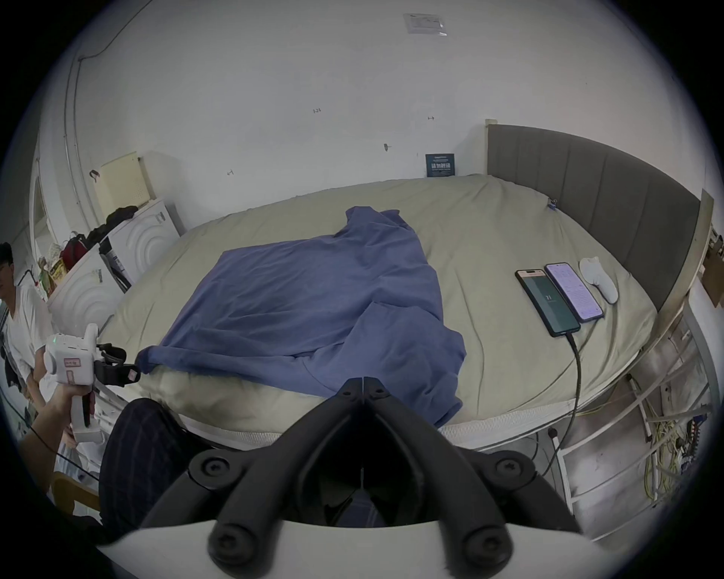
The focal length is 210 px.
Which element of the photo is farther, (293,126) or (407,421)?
(293,126)

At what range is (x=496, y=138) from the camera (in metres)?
0.76

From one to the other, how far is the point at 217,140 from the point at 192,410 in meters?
1.46

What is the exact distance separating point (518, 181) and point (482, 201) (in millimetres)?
333

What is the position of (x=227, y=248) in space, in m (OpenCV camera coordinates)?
(-0.501, -0.154, 0.687)

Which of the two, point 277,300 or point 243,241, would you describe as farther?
point 243,241

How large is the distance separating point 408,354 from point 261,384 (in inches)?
8.54

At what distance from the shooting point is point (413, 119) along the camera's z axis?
0.90m

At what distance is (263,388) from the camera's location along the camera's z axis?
0.27m

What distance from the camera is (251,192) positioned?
45.82 inches

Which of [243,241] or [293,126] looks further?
[293,126]

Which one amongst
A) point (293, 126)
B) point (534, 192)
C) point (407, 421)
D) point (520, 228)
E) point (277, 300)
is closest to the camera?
point (407, 421)

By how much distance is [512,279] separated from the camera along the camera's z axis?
0.35m

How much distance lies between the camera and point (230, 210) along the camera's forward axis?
123.9cm

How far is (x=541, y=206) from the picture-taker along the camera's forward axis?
1.709 feet

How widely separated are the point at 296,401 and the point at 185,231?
1837mm

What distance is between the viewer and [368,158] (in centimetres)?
105.7

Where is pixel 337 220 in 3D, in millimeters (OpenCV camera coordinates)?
(-79, -223, 666)

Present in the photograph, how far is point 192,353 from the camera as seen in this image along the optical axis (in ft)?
1.00

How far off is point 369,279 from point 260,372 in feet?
0.81

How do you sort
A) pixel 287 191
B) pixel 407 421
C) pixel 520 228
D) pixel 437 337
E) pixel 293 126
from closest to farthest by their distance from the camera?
pixel 407 421 < pixel 437 337 < pixel 520 228 < pixel 293 126 < pixel 287 191

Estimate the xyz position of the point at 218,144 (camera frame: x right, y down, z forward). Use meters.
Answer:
(-0.899, -0.911, 0.933)

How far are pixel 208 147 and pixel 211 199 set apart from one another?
14.73 inches
